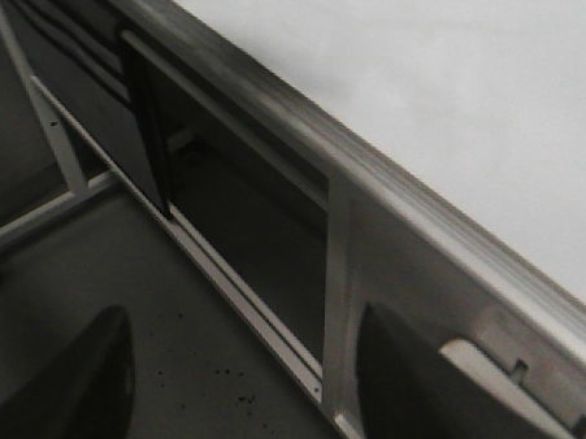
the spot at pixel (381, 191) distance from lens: 0.296 m.
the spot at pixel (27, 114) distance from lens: 1.201 m.
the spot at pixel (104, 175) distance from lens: 1.388 m.
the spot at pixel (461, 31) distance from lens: 0.277 m.
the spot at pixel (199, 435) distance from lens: 1.044 m.
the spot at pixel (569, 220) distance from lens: 0.252 m.
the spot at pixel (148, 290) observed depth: 1.242 m.
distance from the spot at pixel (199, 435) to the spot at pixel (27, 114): 0.677 m.
